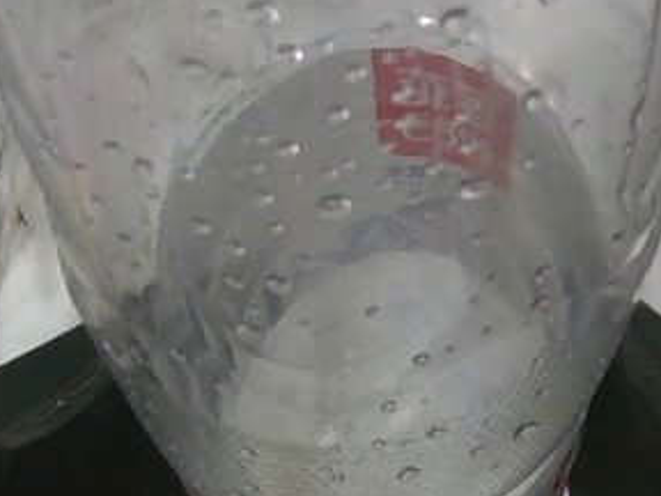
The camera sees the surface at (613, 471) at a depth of 98 mm.
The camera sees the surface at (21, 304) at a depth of 324 mm.
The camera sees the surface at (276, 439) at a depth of 66 mm.
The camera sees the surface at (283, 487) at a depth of 68 mm.
